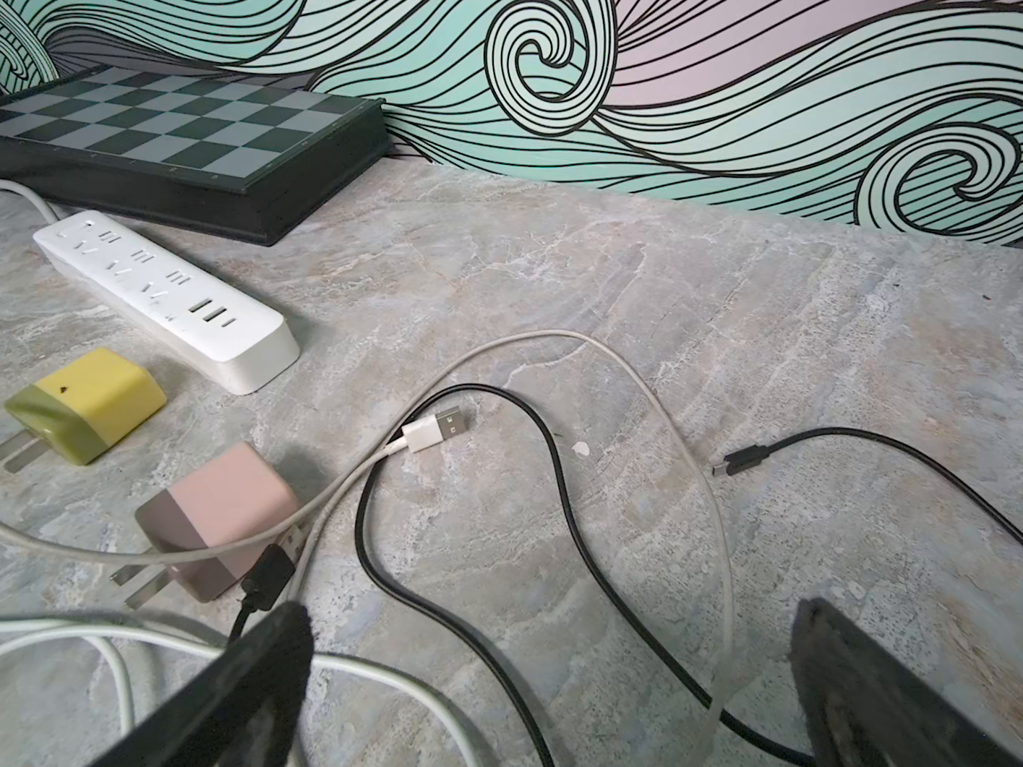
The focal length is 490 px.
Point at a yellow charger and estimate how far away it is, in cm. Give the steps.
Location: (85, 402)
Edges: (46, 377), (97, 457)
Span in the image = √((97 - 46)² + (457 - 377)²) = 95 px
Real span ≈ 4.6 cm
Depth = focal length × real span / span in the image = 490 × 4.6 / 95 = 23.7 cm
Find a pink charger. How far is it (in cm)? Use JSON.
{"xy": [220, 515], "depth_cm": 18.9}
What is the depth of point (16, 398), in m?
0.23
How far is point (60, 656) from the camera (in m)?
0.18
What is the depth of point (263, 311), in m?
0.27
